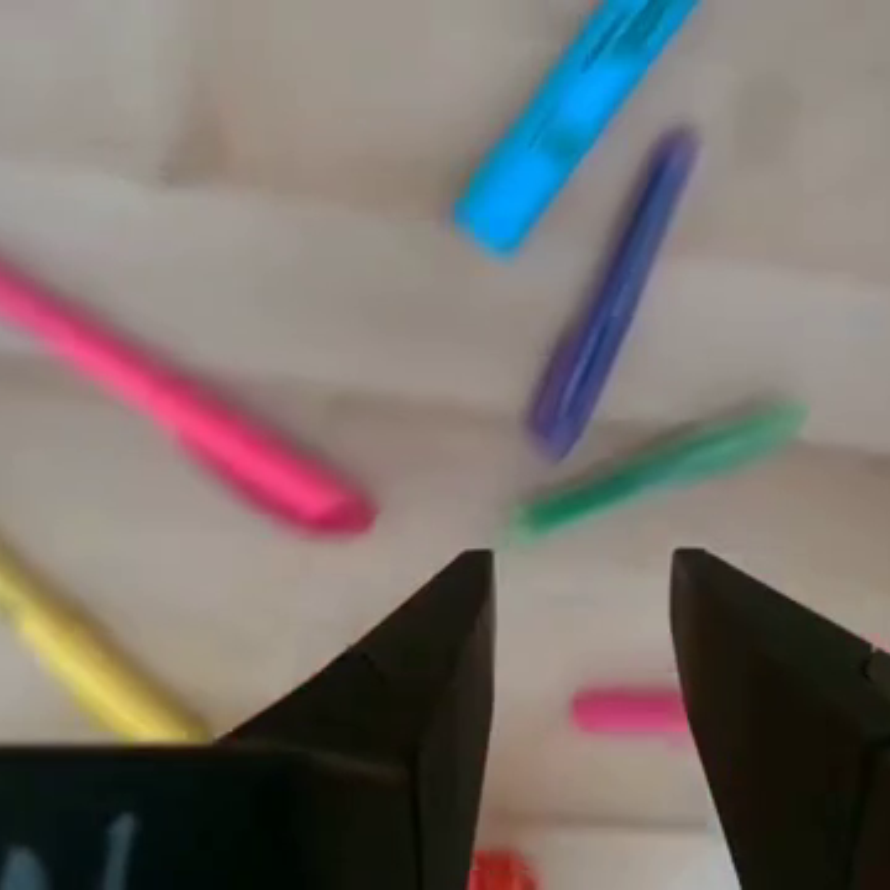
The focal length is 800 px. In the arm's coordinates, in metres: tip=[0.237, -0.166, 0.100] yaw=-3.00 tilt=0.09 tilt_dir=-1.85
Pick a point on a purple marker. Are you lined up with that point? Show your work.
Purple marker: at (589, 347)
Going straight down, the gripper lands at: (538, 415)
Offset right in the picture ≈ 0.014 m
Offset up in the picture ≈ 0.018 m
Picture right, in the arm's axes = (cos(yaw), sin(yaw)) = (cos(-3.00), sin(-3.00)) = (-0.990, -0.141)
Picture up, in the arm's axes = (-sin(yaw), cos(yaw)) = (0.141, -0.990)
Move = offset right · picture right + offset up · picture up = 0.014 · (-0.990, -0.141) + 0.018 · (0.141, -0.990) = (-0.011, -0.020) m
New position = tip + move = (0.237, -0.166) + (-0.011, -0.020) = (0.226, -0.186) m
Length of the move = √((-0.011)² + (-0.020)²) = 0.023 m
Lined up (within 0.02 m)? 0.023 ≥ 0.02, so no
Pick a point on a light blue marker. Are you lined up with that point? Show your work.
Light blue marker: at (535, 159)
Going straight down, the gripper lands at: (538, 415)
Offset right in the picture ≈ -0.002 m
Offset up in the picture ≈ 0.064 m
Picture right, in the arm's axes = (cos(yaw), sin(yaw)) = (cos(-3.00), sin(-3.00)) = (-0.990, -0.141)
Picture up, in the arm's axes = (-sin(yaw), cos(yaw)) = (0.141, -0.990)
Move = offset right · picture right + offset up · picture up = -0.002 · (-0.990, -0.141) + 0.064 · (0.141, -0.990) = (0.011, -0.063) m
New position = tip + move = (0.237, -0.166) + (0.011, -0.063) = (0.248, -0.229) m
Length of the move = √(0.011² + (-0.063)²) = 0.064 m
Lined up (within 0.02 m)? 0.064 ≥ 0.02, so no
